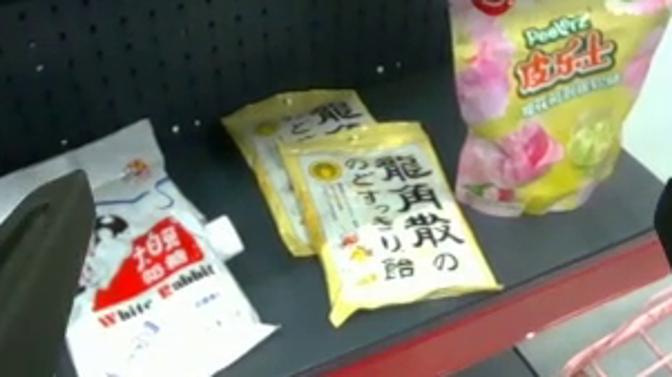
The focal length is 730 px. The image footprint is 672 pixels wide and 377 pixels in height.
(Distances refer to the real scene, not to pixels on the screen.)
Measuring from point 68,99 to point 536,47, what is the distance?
1.237 feet

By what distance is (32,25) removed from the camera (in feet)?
1.828

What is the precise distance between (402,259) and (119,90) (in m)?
0.284

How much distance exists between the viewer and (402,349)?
1.729 ft

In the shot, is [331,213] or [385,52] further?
[385,52]

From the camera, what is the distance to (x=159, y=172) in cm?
57.1

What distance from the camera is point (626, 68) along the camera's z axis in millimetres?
567

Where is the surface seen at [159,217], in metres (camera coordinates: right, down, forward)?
(-0.132, 0.022, 0.538)

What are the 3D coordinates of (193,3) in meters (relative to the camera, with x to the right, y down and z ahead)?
(-0.119, -0.152, 0.609)

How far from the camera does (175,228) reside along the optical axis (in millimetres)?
532

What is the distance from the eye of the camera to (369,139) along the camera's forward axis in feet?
2.116

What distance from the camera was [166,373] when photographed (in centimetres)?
48.0

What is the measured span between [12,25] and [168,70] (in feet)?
0.434

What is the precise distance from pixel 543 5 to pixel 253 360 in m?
0.329

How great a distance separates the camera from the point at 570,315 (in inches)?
23.35

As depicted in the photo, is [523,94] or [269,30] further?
[269,30]

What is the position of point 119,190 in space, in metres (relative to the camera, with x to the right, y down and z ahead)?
(-0.166, 0.002, 0.554)

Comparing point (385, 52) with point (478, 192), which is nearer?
point (478, 192)

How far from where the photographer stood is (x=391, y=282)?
1.762 feet

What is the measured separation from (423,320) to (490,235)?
0.105 meters

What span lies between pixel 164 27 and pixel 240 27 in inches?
2.67
